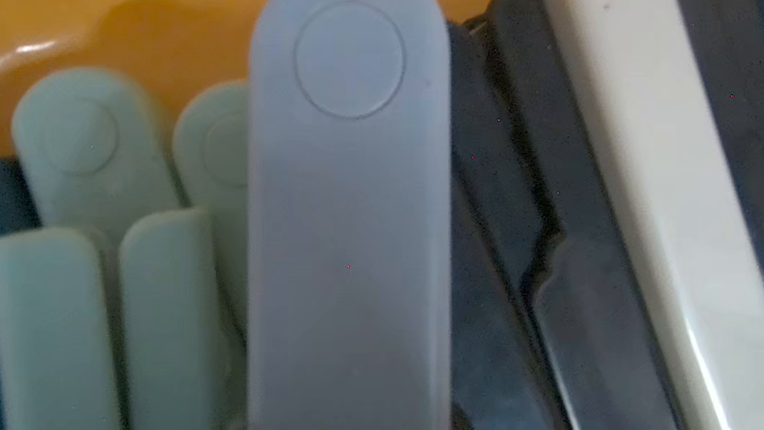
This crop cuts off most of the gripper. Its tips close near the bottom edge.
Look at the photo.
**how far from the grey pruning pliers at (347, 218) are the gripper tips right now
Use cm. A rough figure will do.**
About 5 centimetres

